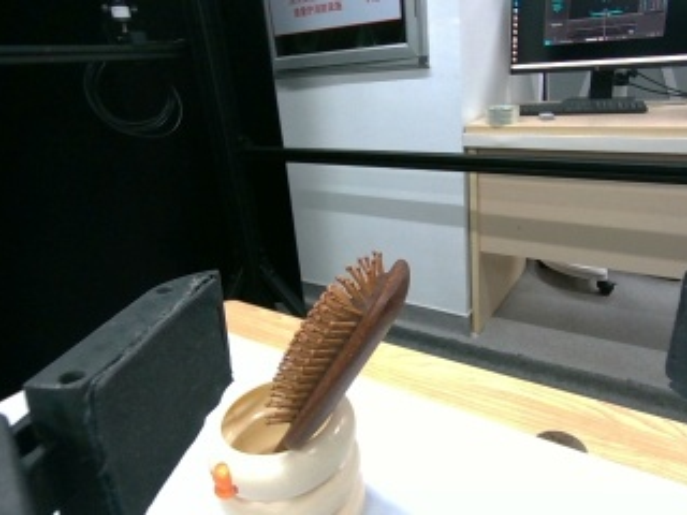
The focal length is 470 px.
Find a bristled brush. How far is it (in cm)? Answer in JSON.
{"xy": [353, 314], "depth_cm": 24.6}
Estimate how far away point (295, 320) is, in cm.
66.7
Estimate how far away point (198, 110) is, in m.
1.51
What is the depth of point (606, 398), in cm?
133.0
